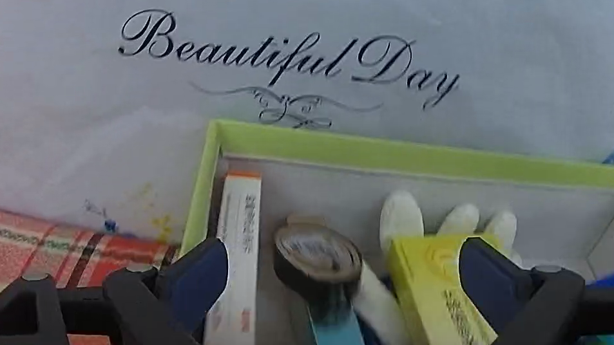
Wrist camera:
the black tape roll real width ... 4.7 cm
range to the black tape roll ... 21.1 cm
